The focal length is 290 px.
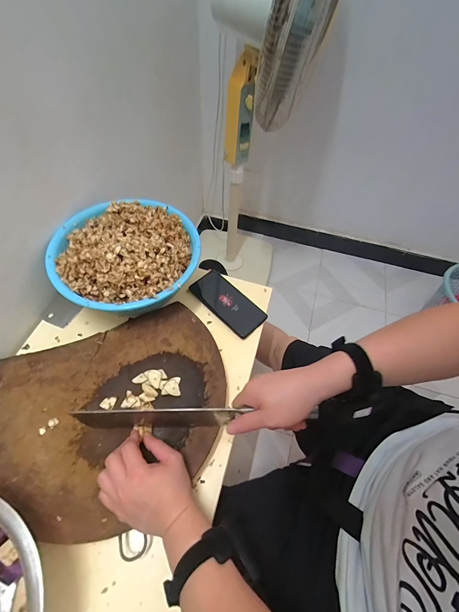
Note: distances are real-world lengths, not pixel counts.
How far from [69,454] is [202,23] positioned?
0.993 meters

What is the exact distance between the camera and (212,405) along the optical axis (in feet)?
1.506

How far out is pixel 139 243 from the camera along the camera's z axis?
1.694ft

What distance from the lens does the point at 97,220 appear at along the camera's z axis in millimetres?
550

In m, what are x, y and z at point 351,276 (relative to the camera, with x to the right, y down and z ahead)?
(0.526, -0.127, 1.250)

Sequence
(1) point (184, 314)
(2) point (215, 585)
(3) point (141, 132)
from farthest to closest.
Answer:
(3) point (141, 132) → (1) point (184, 314) → (2) point (215, 585)

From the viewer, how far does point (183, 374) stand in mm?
476

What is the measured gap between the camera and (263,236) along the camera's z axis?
1312mm

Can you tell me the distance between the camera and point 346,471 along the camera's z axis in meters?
0.403

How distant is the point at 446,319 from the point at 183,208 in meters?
1.105

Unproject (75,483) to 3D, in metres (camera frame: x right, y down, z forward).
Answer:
(-0.205, 0.237, 0.386)

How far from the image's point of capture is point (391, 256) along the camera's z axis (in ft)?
4.050

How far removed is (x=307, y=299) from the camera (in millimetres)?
1184

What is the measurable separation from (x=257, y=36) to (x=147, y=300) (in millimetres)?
588

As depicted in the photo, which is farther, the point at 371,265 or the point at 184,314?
the point at 371,265

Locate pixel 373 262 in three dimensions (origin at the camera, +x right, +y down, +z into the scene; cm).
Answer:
(63.0, -19.0, 127.0)

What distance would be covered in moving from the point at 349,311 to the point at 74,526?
108.2 centimetres

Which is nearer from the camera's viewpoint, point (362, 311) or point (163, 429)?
point (163, 429)

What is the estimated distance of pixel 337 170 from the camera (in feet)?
3.629

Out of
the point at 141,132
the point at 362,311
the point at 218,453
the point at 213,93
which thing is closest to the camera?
the point at 218,453

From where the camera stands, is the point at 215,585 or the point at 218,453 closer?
the point at 215,585

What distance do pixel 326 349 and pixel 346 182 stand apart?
0.784m

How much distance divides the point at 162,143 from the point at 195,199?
0.233 m
